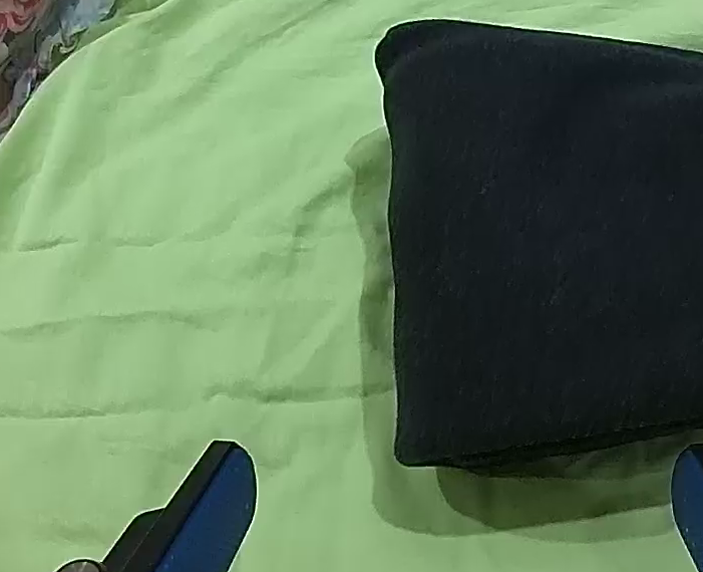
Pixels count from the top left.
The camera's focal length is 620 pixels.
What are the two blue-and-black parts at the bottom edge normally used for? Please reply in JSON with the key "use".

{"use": "gripping and picking up objects"}

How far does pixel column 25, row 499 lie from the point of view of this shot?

It's about 207 mm away.

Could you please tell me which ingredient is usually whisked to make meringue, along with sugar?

Egg whites

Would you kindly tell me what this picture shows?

A folded black cloth item lies on a wrinkled light green fabric, with the blue and black tips of a gripper visible at the bottom.

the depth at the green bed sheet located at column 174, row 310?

Roughly 240 mm from the viewpoint.

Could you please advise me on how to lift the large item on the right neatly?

Support it from underneath and keep it level so that its folds stay in place.

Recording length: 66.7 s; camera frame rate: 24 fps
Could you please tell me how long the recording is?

The recording is 66.7 s long.

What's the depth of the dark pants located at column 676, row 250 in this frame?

Maybe 161 mm.

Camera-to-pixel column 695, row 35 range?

Looks like 263 mm.

